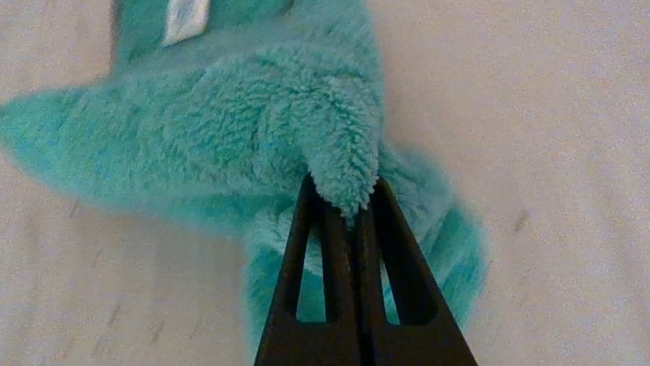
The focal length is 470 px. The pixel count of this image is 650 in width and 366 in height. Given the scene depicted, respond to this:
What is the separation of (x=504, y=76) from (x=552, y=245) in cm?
9.3

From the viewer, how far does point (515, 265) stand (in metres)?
0.22

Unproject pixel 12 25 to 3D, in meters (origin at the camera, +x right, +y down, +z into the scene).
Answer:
(-0.210, -0.106, 0.307)

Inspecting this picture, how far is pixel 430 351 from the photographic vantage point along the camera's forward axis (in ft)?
0.25

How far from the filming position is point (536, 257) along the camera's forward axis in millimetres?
218

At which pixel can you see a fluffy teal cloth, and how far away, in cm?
(227, 119), 15.4 cm

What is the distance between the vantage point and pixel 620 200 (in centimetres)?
22.6

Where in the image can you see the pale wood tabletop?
(598,148)

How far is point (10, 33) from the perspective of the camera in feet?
1.00

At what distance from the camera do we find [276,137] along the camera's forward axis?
0.14m

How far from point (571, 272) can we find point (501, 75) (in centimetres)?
10.7

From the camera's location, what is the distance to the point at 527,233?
222mm

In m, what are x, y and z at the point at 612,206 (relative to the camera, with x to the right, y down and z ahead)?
(0.133, 0.011, 0.225)

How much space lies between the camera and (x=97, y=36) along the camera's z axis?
296 mm
